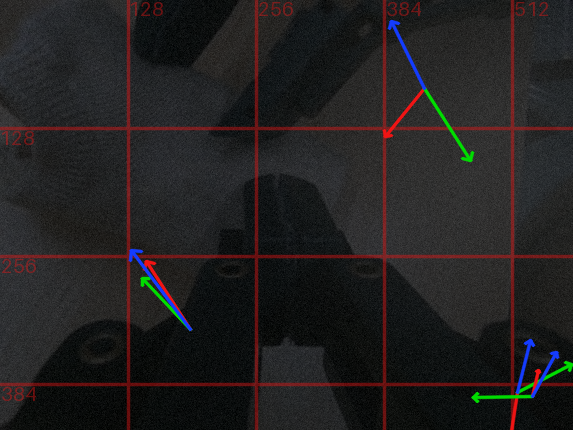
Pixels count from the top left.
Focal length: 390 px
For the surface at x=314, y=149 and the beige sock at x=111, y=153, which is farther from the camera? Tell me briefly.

Farther: the surface at x=314, y=149

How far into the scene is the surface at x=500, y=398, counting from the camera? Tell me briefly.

Around 0.046 meters.

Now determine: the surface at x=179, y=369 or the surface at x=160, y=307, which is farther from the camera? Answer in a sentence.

The surface at x=160, y=307 is farther.

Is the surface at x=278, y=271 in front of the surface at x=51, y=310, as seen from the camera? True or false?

True

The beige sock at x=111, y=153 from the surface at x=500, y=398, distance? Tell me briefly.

Approximately 0.090 meters.

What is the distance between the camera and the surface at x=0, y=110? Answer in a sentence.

The surface at x=0, y=110 sits about 0.115 meters away.

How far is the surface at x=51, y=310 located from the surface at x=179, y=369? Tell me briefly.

Estimated: 0.075 meters.

